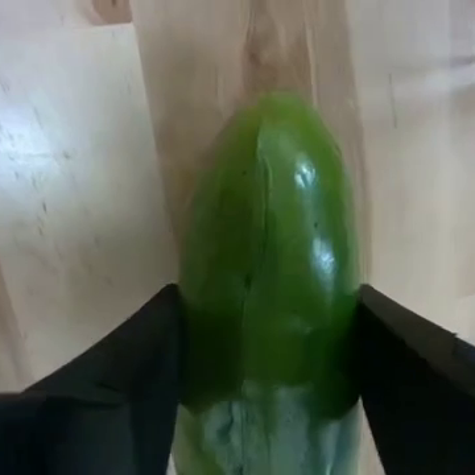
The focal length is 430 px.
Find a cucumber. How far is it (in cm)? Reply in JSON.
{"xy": [269, 271], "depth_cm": 8.6}
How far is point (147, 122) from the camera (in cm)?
10.9
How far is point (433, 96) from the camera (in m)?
0.126
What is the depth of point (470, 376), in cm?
6.3
